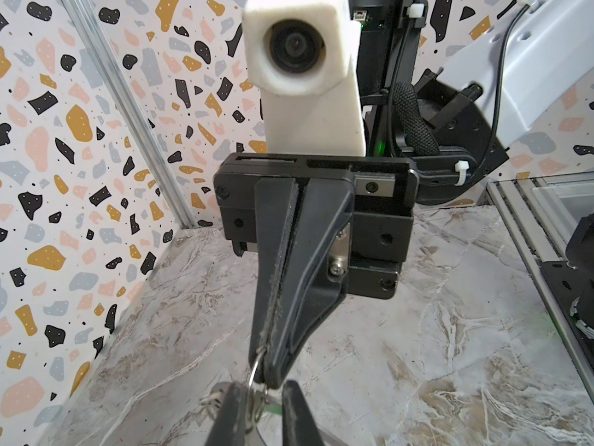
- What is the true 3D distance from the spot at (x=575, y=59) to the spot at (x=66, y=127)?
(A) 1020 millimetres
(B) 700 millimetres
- B
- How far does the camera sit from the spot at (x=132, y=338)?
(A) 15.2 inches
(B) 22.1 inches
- B
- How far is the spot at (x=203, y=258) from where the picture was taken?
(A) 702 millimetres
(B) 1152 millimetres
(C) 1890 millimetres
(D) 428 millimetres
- A
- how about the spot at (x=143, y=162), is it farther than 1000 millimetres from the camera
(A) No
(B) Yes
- A
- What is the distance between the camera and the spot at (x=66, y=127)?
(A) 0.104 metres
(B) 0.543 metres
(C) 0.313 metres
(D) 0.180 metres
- B
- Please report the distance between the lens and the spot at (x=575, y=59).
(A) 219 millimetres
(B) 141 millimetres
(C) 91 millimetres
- A
